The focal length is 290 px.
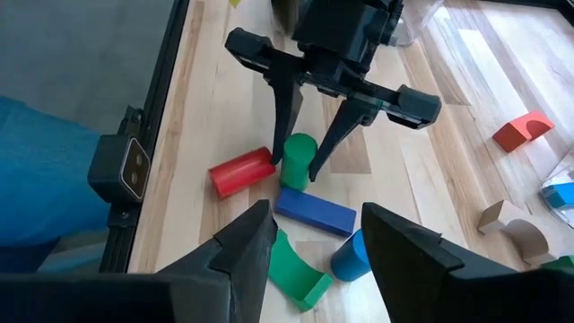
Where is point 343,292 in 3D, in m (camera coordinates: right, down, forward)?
(0.044, 0.112, 0.253)

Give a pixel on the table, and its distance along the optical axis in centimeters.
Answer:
[339, 186], 30.8 centimeters

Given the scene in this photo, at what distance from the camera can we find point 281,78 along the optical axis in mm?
236

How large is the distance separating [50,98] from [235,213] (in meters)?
1.455

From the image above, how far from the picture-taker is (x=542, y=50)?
0.511m

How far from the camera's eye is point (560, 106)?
435 millimetres

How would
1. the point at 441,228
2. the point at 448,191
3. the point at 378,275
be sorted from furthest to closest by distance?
the point at 448,191
the point at 441,228
the point at 378,275

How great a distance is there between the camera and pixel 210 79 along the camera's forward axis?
361 millimetres

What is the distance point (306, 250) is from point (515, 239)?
0.732 ft

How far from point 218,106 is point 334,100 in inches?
5.69

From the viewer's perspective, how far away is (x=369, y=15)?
0.579ft

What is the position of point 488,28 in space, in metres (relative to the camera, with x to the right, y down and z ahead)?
(0.355, -0.244, 0.524)

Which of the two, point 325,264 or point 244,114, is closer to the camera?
point 325,264

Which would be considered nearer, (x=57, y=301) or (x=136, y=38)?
(x=57, y=301)

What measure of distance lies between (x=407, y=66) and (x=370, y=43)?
0.281 m

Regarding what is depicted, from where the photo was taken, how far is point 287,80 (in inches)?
9.23

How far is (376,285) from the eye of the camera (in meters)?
0.260

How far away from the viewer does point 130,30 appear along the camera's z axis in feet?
5.156
